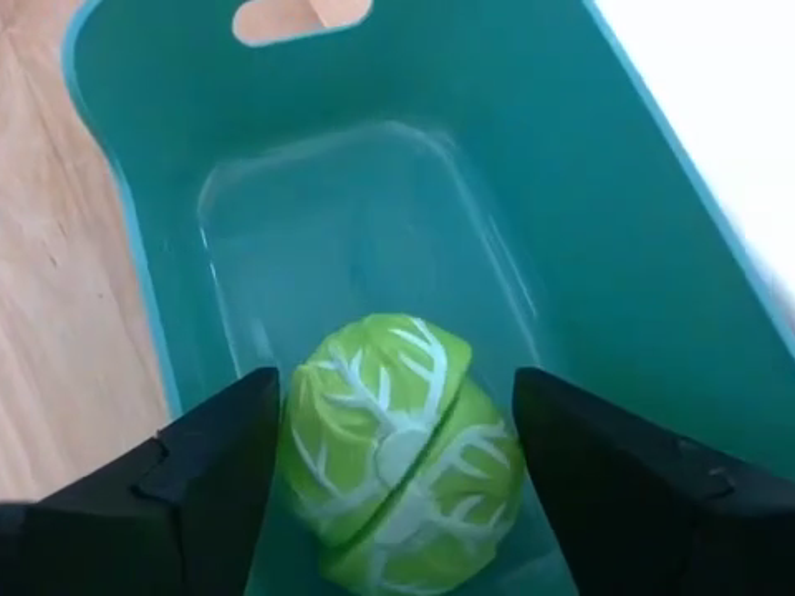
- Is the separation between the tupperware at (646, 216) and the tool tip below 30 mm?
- nope
